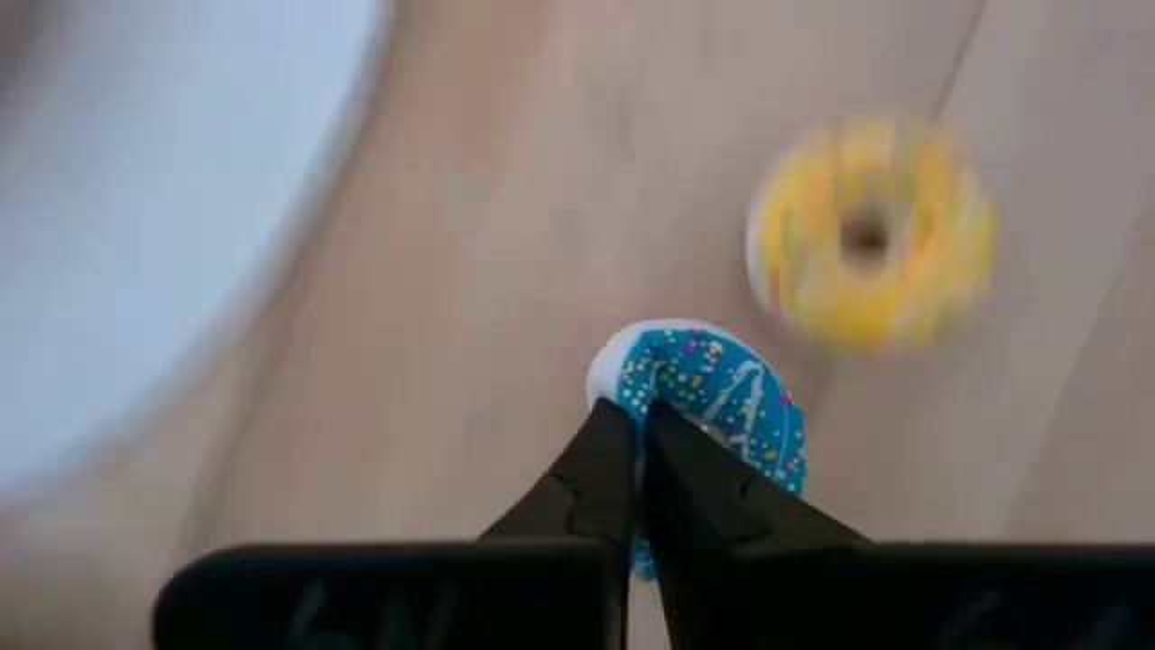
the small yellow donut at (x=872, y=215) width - 5 cm.
